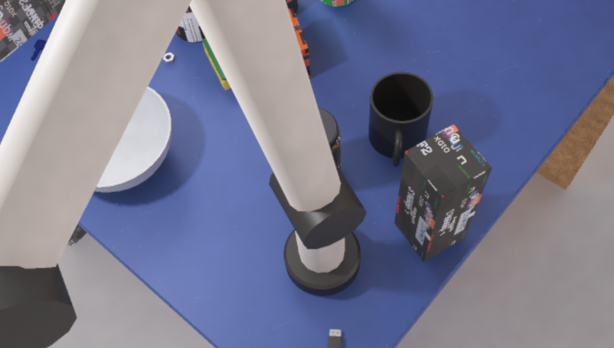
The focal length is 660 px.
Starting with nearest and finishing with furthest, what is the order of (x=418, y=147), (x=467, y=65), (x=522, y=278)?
1. (x=418, y=147)
2. (x=467, y=65)
3. (x=522, y=278)

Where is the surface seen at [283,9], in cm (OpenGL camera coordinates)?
(-1.6, 10.8, -43.8)

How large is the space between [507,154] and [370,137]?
0.649 ft

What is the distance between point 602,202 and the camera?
5.849 ft

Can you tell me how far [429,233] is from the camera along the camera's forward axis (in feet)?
2.674

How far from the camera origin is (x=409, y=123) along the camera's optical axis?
0.892 metres

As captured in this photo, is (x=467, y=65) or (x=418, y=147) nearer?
(x=418, y=147)

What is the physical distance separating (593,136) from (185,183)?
3.447 feet

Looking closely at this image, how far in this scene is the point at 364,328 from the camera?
85.3 cm

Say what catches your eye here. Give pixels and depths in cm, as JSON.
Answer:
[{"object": "plug", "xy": [333, 347], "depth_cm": 83.5}, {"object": "mug", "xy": [399, 106], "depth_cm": 99.7}, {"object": "box", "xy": [439, 192], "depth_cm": 72.7}]

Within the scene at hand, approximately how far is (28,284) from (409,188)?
514mm

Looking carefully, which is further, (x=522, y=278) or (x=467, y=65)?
(x=522, y=278)

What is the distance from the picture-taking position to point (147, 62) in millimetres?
360

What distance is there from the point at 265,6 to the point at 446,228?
0.488m

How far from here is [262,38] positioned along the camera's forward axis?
1.423 ft

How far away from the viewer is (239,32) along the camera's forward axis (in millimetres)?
422

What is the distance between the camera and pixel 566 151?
1687 millimetres

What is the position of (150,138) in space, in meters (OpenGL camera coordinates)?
(-0.241, 0.055, -1.006)
